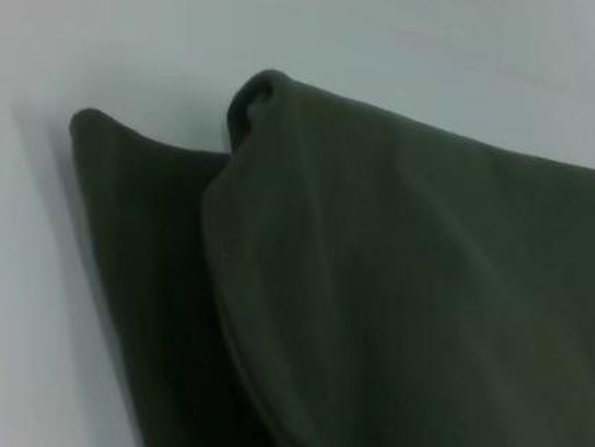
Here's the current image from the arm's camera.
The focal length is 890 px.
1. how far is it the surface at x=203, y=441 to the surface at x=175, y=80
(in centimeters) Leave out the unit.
12.5
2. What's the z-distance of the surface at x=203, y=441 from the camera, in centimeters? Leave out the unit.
21.8
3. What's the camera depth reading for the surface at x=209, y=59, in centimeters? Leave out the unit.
30.9
